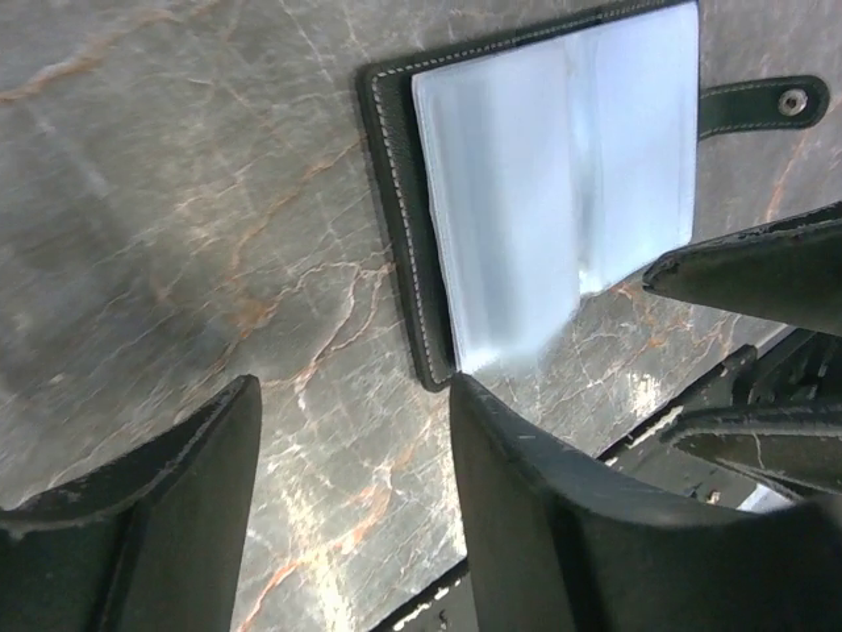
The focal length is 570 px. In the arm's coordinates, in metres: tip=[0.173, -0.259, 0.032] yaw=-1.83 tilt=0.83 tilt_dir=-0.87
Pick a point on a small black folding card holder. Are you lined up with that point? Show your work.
Small black folding card holder: at (783, 102)
Where the gripper would land if lowered straight down: (310, 364)
Error right in the picture ≈ 0.205 m
Error up in the picture ≈ 0.083 m
Picture right, in the arm's axes = (cos(yaw), sin(yaw)) = (cos(-1.83), sin(-1.83)) = (-0.256, -0.967)
Picture up, in the arm's axes = (-sin(yaw), cos(yaw)) = (0.967, -0.256)
Move = error right × picture right + error up × picture up = 0.205 × (-0.256, -0.967) + 0.083 × (0.967, -0.256) = (0.028, -0.219) m
Target = tip + move = (0.173, -0.259) + (0.028, -0.219) = (0.201, -0.478) m
Distance to move = √(0.028² + (-0.219)²) = 0.221 m
Lined up (within 0.02 m)? 0.221 ≥ 0.02, so no
